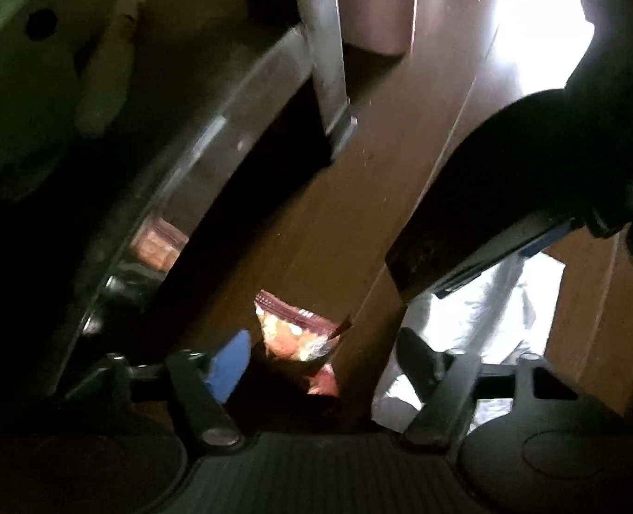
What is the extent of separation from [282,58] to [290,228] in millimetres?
103

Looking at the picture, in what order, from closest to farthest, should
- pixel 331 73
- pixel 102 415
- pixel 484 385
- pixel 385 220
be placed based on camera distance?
1. pixel 102 415
2. pixel 484 385
3. pixel 331 73
4. pixel 385 220

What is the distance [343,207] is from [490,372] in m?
0.140

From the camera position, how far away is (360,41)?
0.228m

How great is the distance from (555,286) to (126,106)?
0.244 meters

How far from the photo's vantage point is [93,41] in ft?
0.381

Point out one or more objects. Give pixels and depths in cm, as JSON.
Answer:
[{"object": "foil", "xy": [493, 308], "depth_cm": 17.6}]

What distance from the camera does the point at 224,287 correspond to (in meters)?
0.202

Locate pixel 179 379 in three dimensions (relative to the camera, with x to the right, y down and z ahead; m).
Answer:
(-0.036, 0.032, 0.083)

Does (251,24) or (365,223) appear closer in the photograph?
(251,24)

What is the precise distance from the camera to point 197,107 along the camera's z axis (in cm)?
11.9

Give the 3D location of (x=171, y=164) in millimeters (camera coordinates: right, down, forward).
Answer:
(-53, -33, 115)

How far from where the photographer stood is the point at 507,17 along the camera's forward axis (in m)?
0.245

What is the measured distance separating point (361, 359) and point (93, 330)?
13.3 cm

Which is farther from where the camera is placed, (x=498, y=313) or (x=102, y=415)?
(x=498, y=313)

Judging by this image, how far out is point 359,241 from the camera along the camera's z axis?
201 millimetres

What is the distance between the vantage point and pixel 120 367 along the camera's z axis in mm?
86

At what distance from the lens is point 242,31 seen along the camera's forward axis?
12.4cm
